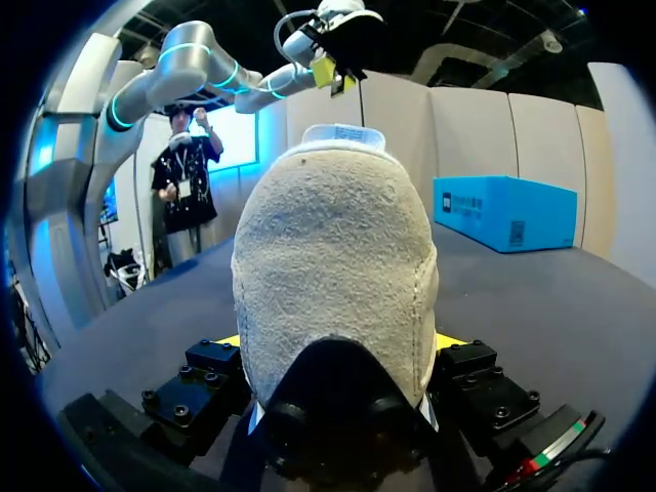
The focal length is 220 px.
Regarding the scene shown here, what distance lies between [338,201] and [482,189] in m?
0.428

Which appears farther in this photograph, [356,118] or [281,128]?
[281,128]

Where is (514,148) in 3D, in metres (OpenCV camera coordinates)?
(1.569, -0.950, 1.322)

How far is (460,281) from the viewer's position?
9.37 inches

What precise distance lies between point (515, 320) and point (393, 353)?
171 mm

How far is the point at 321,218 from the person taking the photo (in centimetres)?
6.4

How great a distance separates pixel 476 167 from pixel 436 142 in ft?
1.396

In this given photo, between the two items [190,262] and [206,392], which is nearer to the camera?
[206,392]

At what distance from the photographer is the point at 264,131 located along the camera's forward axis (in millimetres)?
1702

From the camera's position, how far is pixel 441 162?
65.66 inches

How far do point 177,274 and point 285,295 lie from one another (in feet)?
1.222

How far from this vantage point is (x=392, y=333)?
0.203ft

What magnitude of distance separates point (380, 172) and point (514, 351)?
0.534 feet

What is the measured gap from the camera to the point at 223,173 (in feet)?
5.741

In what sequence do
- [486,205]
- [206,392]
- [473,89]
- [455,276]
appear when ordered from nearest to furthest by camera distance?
[206,392] → [455,276] → [486,205] → [473,89]

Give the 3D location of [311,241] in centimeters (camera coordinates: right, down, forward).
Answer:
(-0.9, -0.3, 6.4)

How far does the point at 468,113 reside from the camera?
140.1 centimetres

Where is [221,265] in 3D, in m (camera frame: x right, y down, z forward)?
(-0.215, 0.025, 0.344)

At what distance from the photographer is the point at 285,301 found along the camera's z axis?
6.3 centimetres

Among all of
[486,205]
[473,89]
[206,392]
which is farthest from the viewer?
[473,89]

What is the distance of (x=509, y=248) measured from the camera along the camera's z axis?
313 millimetres

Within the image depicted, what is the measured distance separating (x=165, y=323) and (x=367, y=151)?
0.249 m

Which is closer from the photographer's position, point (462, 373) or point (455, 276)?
point (462, 373)
